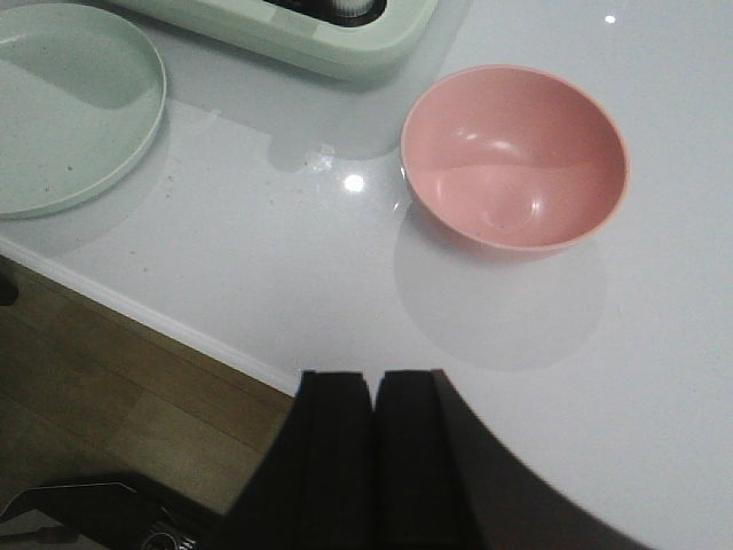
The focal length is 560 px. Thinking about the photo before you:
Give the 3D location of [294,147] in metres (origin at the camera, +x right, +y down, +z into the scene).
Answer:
(-0.049, -0.082, 0.403)

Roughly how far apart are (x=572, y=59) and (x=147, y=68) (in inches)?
12.88

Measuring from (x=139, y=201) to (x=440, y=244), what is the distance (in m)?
0.202

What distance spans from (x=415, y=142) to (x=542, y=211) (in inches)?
3.91

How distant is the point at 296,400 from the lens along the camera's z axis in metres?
0.101

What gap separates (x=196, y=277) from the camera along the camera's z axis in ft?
1.164

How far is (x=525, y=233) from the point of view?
0.367m

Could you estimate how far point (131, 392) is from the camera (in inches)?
43.33

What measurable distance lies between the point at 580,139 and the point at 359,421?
1.036ft

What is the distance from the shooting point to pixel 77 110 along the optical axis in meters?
0.403

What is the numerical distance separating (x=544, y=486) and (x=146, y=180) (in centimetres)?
36.3

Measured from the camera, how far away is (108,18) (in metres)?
0.423

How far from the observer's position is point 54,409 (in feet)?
3.568

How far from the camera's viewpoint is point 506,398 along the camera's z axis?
32.9 centimetres

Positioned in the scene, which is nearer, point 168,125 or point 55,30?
point 168,125

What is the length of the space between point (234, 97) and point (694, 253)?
337 millimetres

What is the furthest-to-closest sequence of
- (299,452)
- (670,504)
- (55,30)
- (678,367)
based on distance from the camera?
(55,30) → (678,367) → (670,504) → (299,452)

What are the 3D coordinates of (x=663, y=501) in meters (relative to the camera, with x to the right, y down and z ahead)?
(0.162, 0.129, 0.306)

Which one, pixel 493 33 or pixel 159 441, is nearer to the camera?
pixel 493 33

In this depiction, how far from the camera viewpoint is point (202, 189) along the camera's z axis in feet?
1.257

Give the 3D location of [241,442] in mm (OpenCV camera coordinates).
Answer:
(-229, 339, 1061)

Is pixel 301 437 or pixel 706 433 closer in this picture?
pixel 301 437

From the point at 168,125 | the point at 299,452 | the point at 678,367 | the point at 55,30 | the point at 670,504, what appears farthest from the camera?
the point at 55,30
